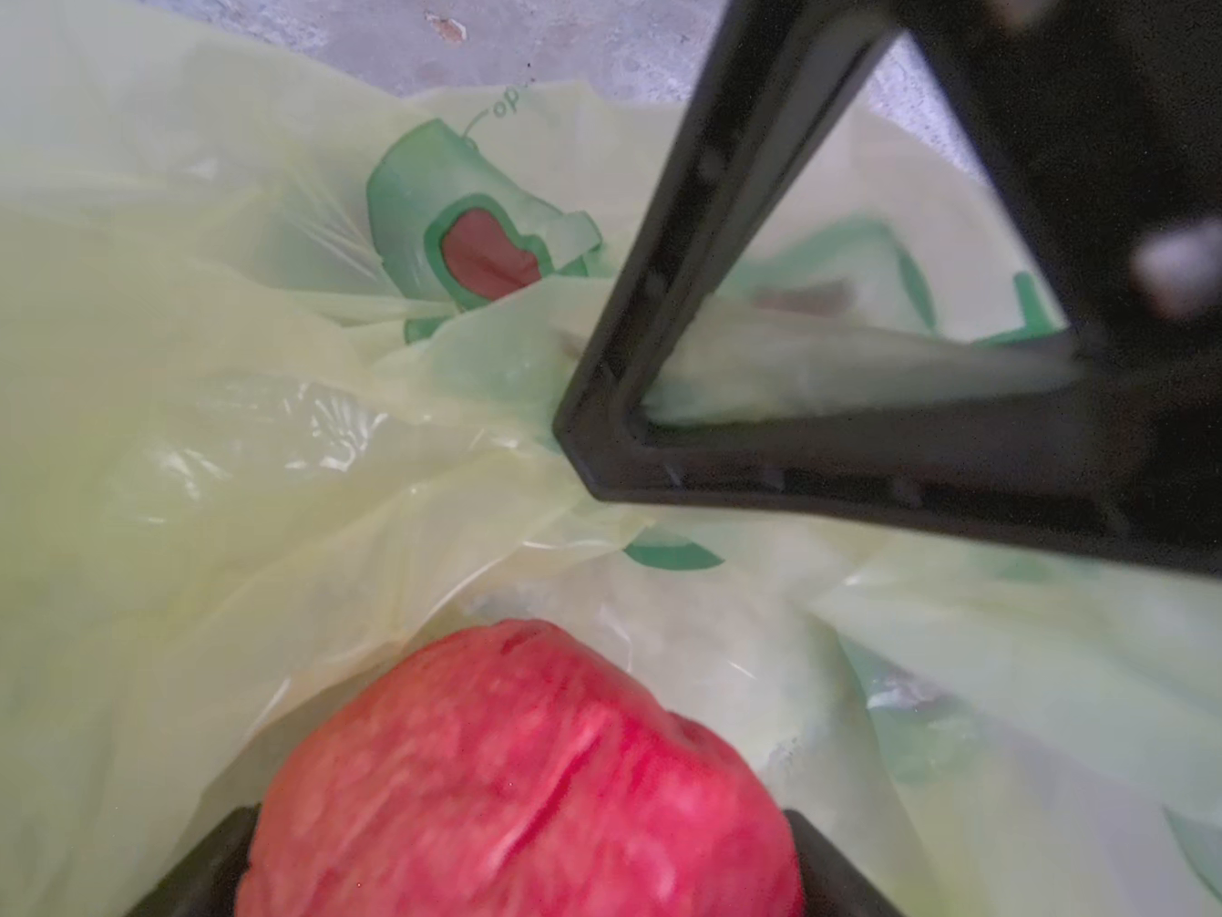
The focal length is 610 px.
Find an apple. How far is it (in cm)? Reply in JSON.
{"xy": [524, 811], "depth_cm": 6.5}
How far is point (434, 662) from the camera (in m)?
0.080
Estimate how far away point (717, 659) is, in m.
0.129
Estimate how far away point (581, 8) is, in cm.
16.9
